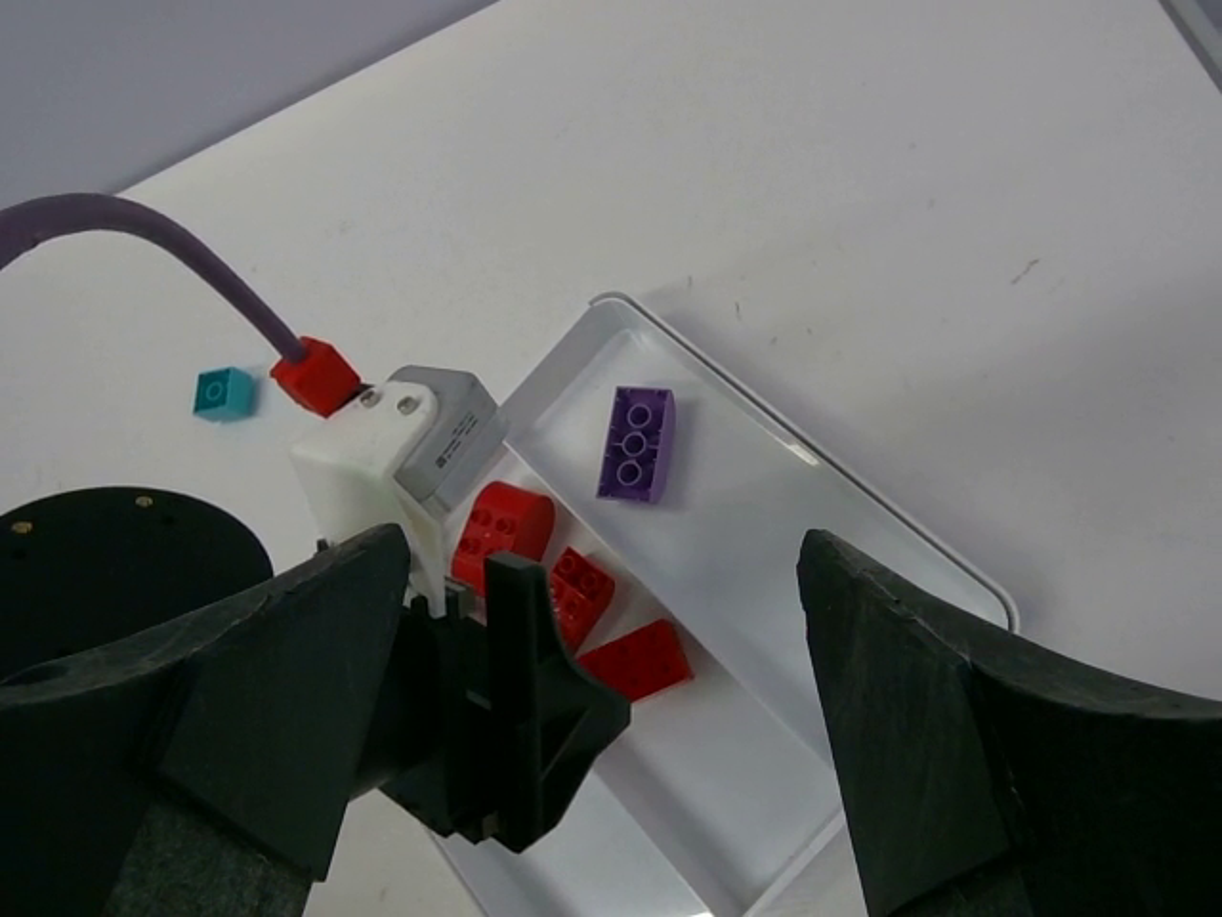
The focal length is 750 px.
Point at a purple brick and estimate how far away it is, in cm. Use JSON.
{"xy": [634, 457], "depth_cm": 39.9}
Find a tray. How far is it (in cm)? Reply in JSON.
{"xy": [711, 803], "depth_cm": 35.9}
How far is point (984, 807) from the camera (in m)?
0.07
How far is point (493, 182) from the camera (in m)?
0.52
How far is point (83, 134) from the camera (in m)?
0.61
